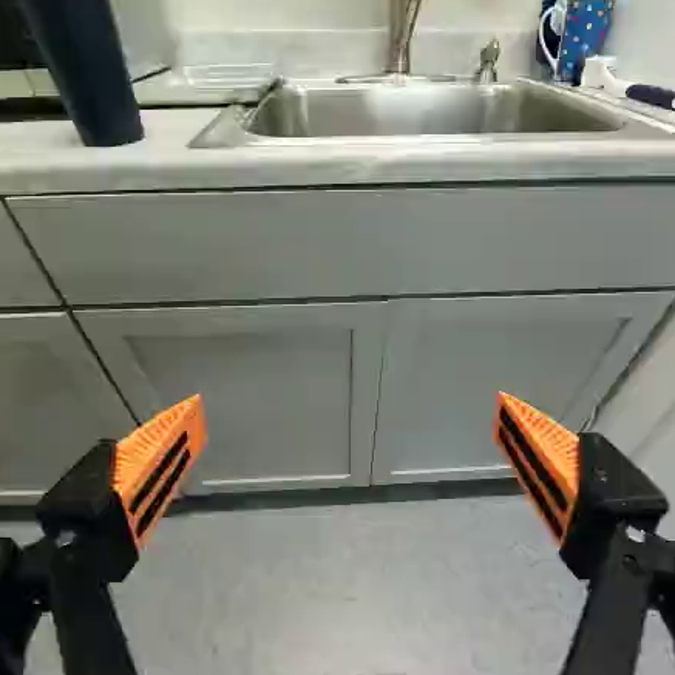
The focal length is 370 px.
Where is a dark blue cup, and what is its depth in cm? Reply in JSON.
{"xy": [78, 53], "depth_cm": 36.7}
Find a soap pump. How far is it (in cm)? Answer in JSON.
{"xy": [487, 59], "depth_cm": 77.0}
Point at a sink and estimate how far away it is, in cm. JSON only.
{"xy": [440, 113], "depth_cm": 79.7}
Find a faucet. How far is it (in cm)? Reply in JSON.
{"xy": [405, 16], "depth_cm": 69.9}
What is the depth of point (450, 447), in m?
0.78
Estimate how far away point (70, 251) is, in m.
0.47
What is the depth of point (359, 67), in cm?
84.7
